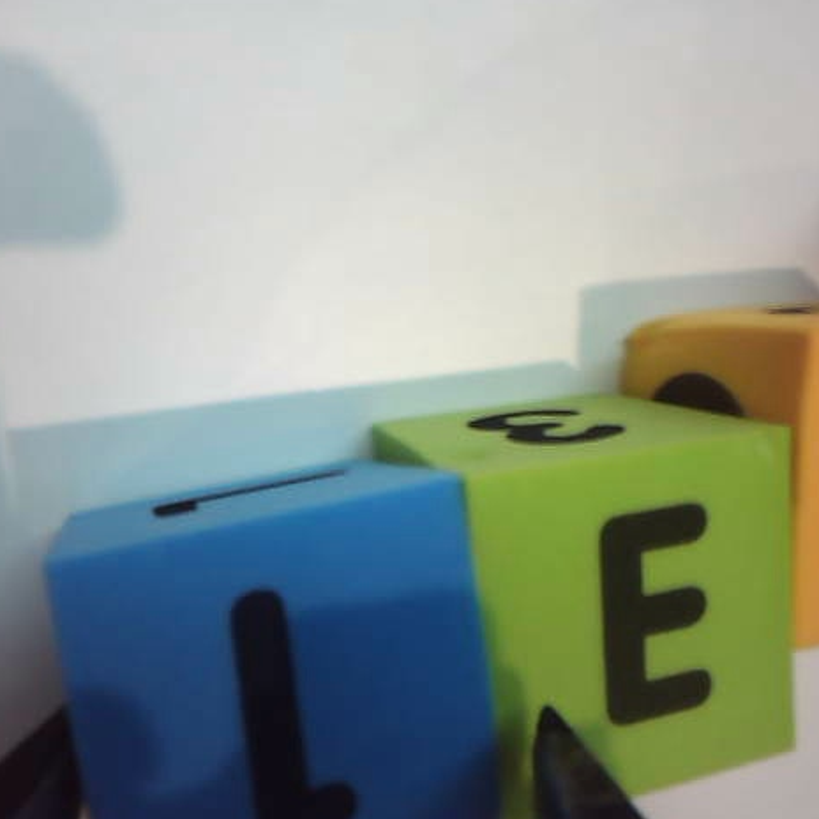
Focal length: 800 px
the green block seen at x=641, y=510 distance along gripper axis - 0.026 meters
gripper tip distance to the blue block seen at x=272, y=652 - 0.011 meters
wrist image vertical delta from the gripper axis to the green block seen at x=641, y=510 - Up by 0.014 meters
